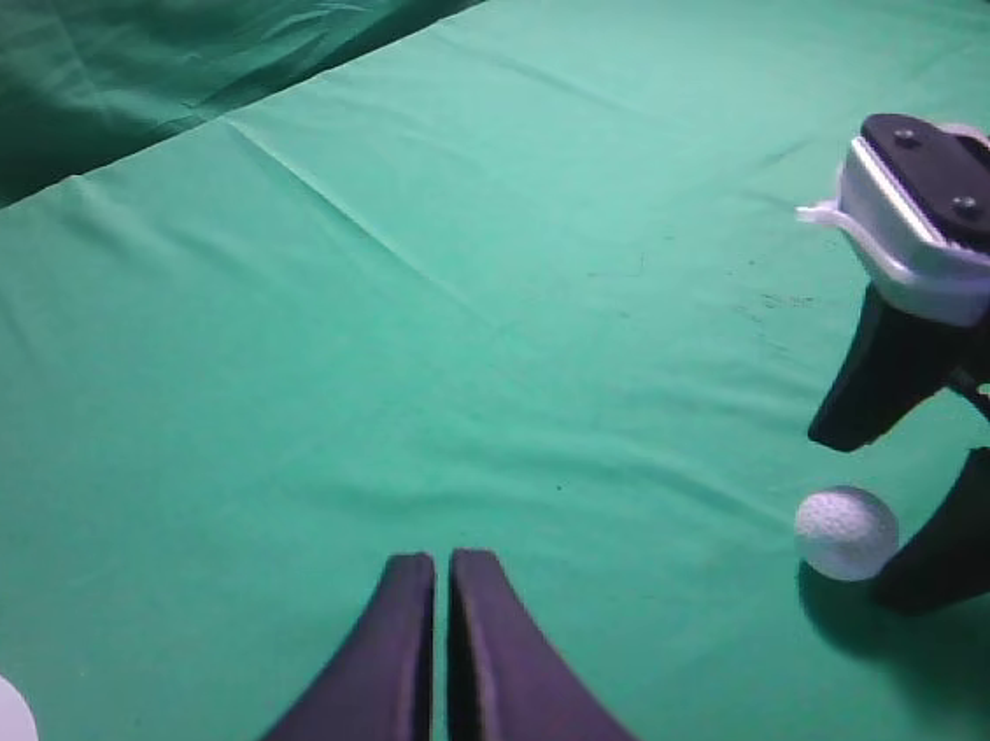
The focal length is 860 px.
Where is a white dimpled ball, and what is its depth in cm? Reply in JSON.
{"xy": [847, 535], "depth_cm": 35.1}
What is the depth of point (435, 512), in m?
0.424
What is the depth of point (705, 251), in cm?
54.0
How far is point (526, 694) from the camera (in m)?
0.081
